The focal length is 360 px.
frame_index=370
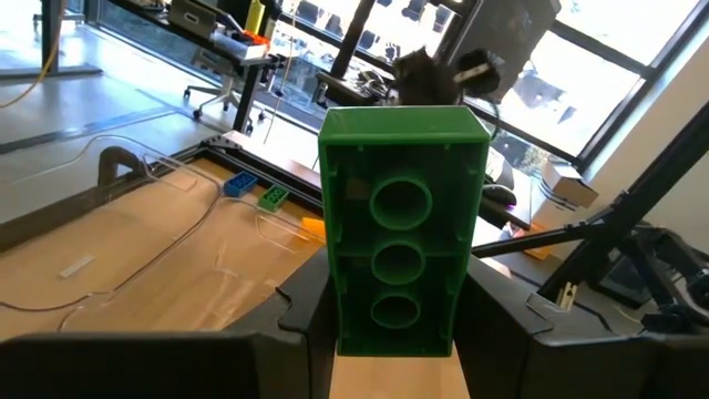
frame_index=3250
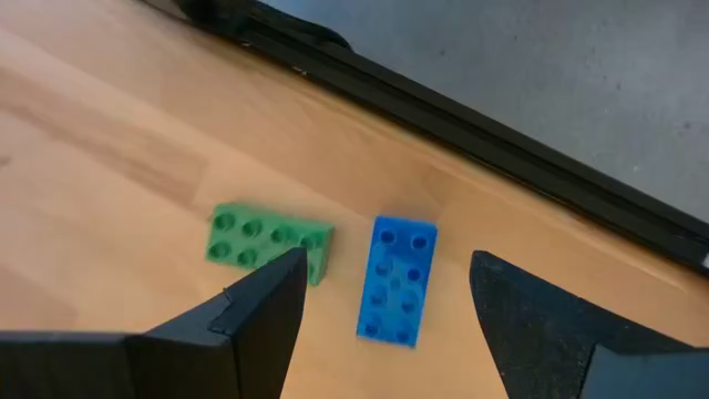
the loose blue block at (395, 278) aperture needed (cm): 3.3
